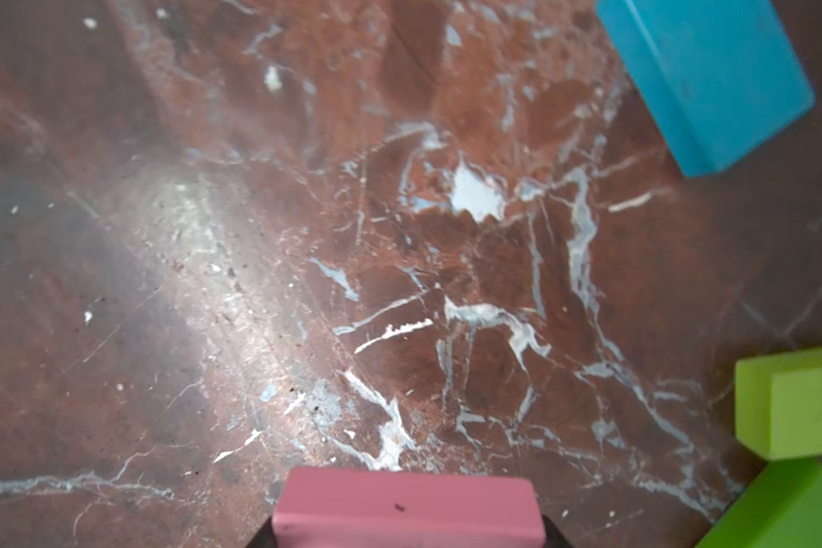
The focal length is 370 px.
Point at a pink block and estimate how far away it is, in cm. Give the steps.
Position in the image: (385, 537)
Edge pixels: (273, 531), (543, 546)
Span in the image = sqrt((543 - 273)^2 + (546 - 531)^2) = 270 px
True span ≈ 6.0 cm
Depth = focal length * true span / span in the image = 370 * 6.0 / 270 = 8.2 cm
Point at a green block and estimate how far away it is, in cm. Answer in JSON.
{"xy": [803, 514], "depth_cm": 13.1}
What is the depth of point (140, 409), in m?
0.16
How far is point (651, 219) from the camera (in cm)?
12.7
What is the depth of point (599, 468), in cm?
14.8
